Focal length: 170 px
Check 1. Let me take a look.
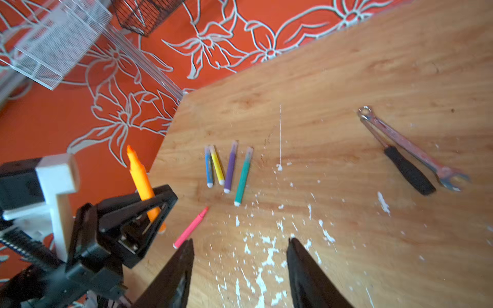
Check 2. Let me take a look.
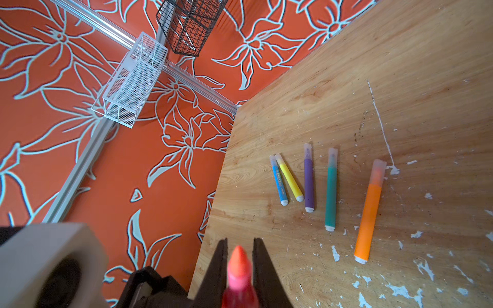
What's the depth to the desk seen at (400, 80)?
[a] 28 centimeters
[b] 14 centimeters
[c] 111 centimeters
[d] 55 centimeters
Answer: a
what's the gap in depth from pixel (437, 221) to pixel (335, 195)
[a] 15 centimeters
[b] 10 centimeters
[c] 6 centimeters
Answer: b
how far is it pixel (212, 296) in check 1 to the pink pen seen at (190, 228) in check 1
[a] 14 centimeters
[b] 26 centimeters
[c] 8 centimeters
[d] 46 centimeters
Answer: a
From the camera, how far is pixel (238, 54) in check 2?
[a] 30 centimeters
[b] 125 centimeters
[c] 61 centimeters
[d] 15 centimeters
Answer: c
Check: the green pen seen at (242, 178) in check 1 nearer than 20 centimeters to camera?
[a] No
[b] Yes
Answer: a
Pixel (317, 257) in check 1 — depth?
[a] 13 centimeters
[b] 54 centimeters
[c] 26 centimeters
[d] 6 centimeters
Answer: c
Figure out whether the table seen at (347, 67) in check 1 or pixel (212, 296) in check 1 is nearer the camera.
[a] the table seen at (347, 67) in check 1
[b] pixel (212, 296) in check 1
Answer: b
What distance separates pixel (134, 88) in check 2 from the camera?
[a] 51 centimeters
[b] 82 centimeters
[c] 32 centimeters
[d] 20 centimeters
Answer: a
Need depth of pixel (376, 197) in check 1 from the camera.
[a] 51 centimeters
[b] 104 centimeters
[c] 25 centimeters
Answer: c
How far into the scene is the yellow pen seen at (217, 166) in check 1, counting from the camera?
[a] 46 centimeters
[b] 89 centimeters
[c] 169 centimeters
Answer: a
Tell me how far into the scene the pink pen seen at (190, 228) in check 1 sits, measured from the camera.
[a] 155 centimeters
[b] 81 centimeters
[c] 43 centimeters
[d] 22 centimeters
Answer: c
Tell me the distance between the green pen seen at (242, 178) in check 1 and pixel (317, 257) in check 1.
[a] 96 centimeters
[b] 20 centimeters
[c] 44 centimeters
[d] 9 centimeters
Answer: b
